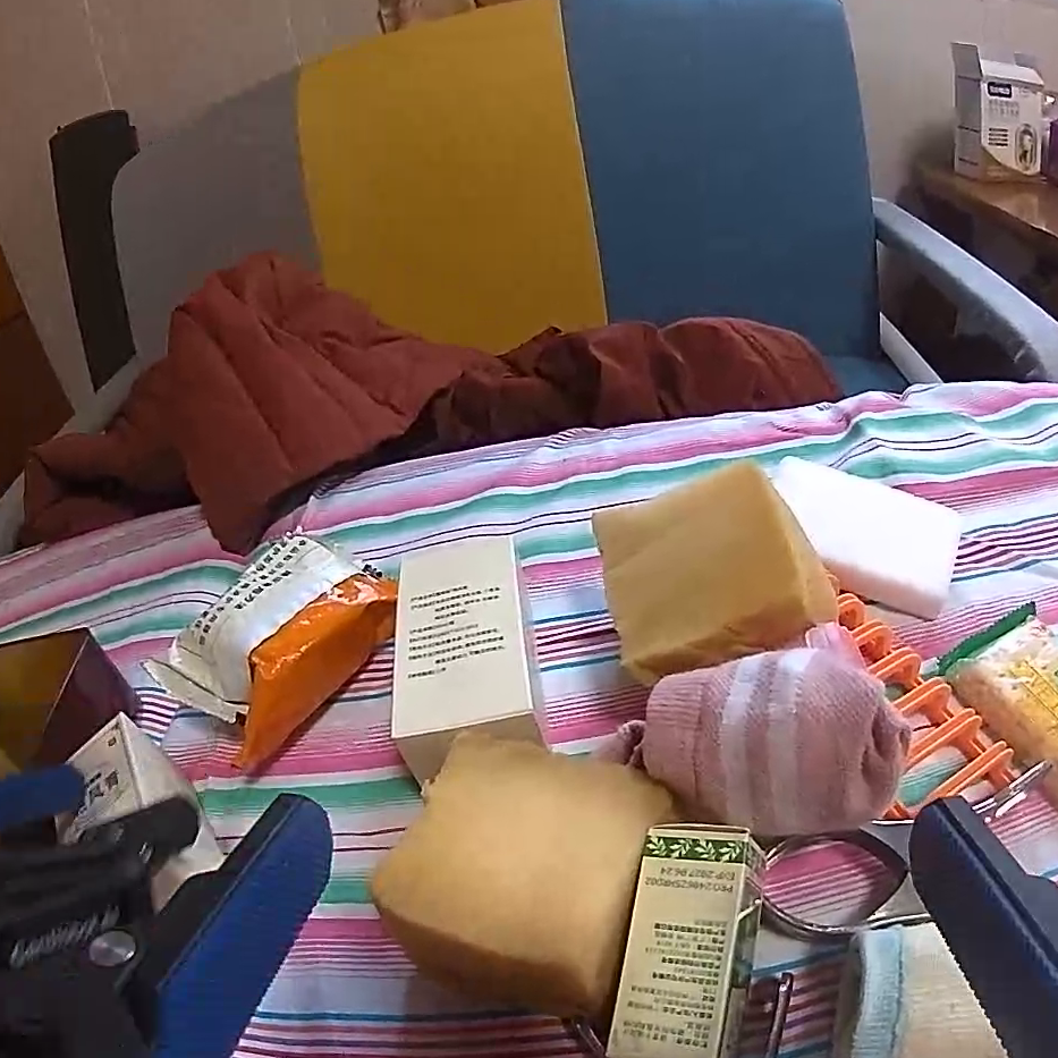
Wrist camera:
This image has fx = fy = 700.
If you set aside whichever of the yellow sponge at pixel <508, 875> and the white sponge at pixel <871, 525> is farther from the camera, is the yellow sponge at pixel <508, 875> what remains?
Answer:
yes
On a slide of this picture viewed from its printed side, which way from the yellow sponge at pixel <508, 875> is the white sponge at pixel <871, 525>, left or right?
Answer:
right
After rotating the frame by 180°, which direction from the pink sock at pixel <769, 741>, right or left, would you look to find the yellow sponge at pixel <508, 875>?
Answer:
right
